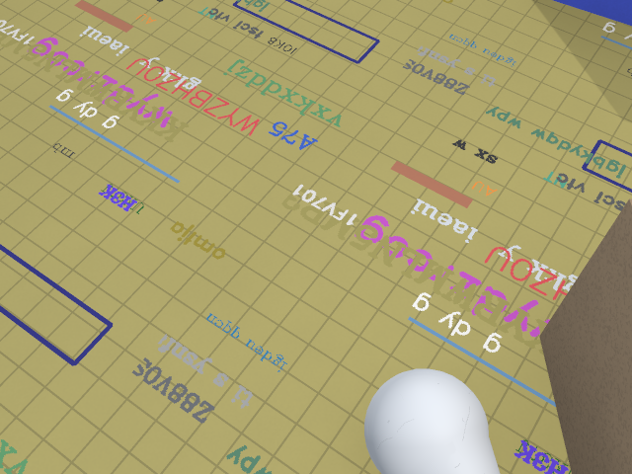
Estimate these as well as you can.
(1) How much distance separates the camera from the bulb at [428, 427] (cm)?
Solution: Its depth is about 15.8 cm.
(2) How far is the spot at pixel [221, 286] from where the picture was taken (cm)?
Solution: The camera is 21.1 cm from the spot at pixel [221, 286].
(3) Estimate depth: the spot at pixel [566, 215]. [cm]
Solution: About 22.8 cm.
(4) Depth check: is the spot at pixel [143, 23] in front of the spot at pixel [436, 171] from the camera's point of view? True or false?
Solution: false
